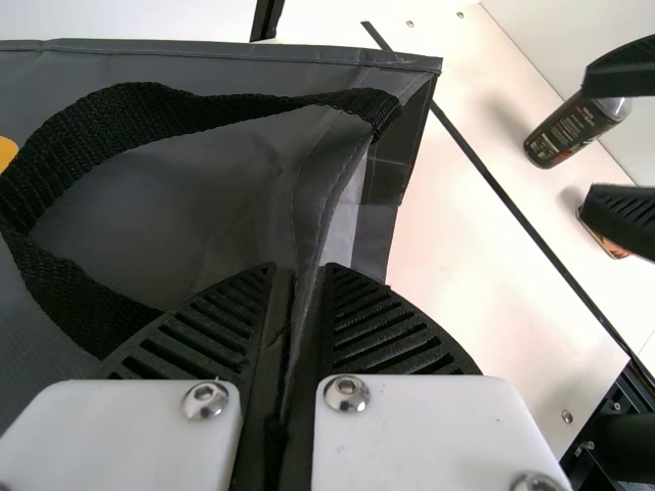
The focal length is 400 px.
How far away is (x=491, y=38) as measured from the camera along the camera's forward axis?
716 millimetres

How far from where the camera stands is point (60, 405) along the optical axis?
0.225ft

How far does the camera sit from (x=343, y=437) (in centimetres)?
6.4

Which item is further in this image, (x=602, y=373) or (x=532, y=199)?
(x=532, y=199)

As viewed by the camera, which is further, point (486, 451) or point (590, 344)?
point (590, 344)

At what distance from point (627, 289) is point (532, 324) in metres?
0.201

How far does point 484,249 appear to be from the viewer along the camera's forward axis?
49.1 centimetres

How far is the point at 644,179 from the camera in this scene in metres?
0.666

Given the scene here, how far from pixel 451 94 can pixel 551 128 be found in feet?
0.489

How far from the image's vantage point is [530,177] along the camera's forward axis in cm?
58.3

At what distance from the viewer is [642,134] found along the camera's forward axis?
0.643 meters

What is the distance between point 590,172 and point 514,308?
0.332 m

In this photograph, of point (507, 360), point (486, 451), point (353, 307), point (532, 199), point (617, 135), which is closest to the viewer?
point (486, 451)

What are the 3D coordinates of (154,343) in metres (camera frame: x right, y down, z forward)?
(-0.038, 0.023, 0.087)

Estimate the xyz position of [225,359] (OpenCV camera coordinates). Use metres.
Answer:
(-0.022, 0.026, 0.085)

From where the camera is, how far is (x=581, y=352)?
47.6cm

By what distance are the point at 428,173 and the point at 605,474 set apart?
0.386 m
